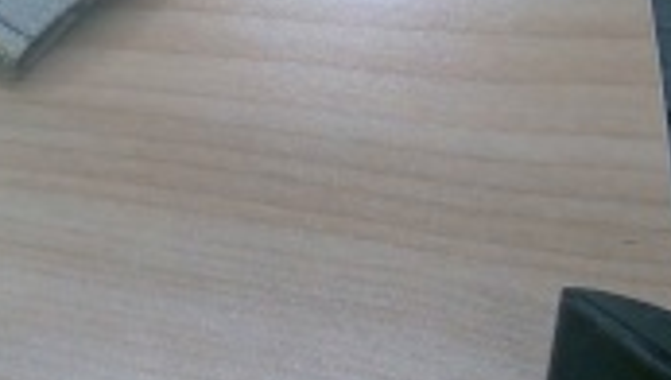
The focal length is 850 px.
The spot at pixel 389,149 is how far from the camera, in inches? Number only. 5
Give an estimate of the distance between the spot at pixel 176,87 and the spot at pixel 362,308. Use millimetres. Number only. 46
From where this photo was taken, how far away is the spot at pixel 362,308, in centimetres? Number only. 12
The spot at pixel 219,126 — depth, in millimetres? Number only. 130
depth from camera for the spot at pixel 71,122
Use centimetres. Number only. 13
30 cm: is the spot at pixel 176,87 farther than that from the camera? No.
